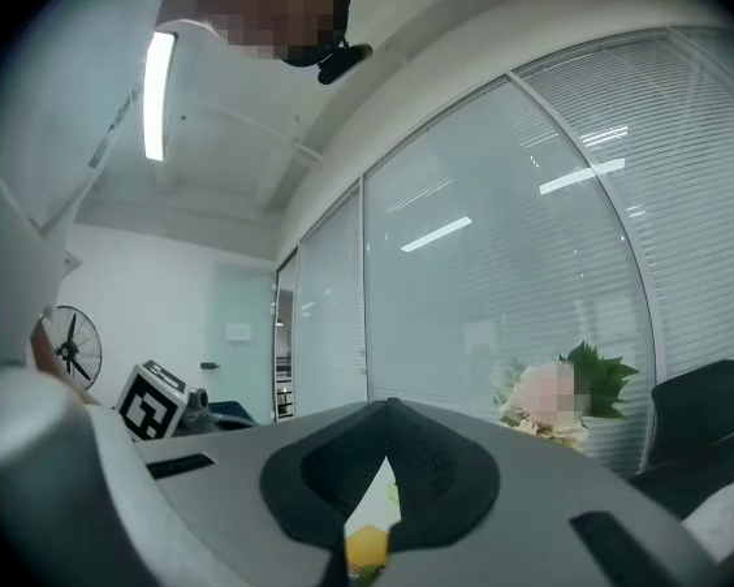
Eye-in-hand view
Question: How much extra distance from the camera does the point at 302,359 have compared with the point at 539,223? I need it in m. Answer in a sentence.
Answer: The depth of the point at 302,359 minus the depth of the point at 539,223 comes out to 1.08 meters.

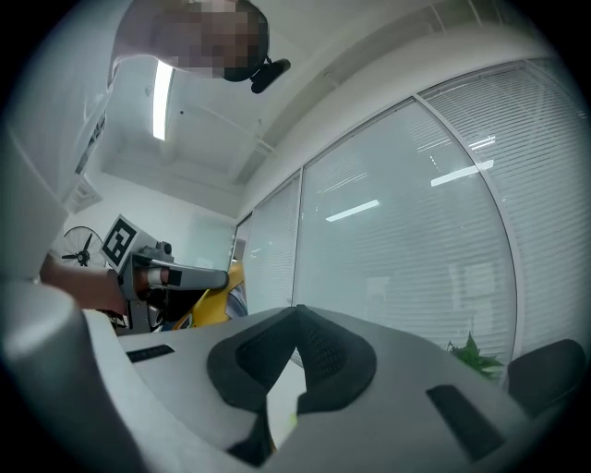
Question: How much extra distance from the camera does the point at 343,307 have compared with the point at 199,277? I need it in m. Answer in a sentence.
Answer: The depth of the point at 343,307 minus the depth of the point at 199,277 comes out to 0.45 meters.

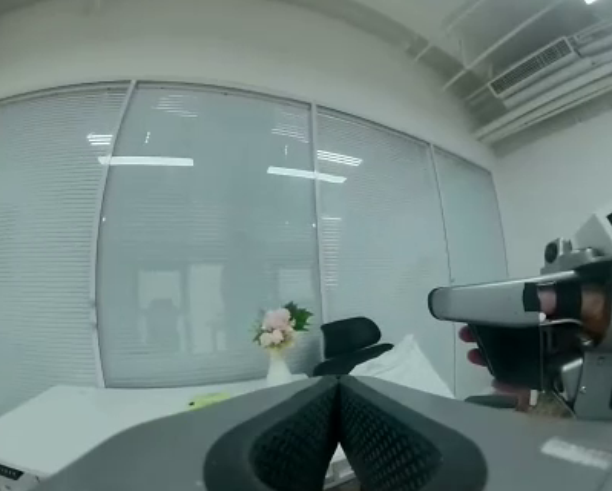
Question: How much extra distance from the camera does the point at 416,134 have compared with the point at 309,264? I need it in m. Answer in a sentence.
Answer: The depth of the point at 416,134 minus the depth of the point at 309,264 comes out to 0.48 meters.

